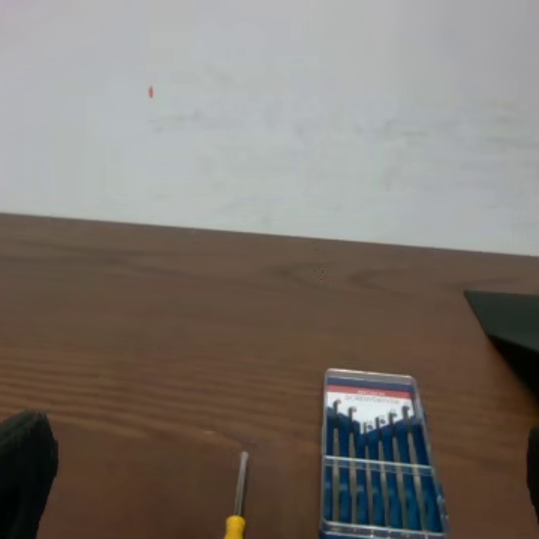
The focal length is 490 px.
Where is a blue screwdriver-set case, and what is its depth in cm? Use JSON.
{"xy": [382, 493], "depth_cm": 28.1}
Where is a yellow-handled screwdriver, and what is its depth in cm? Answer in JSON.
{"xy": [238, 508], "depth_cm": 28.2}
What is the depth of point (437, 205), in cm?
59.6
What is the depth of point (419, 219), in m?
0.606
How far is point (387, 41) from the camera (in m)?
0.518
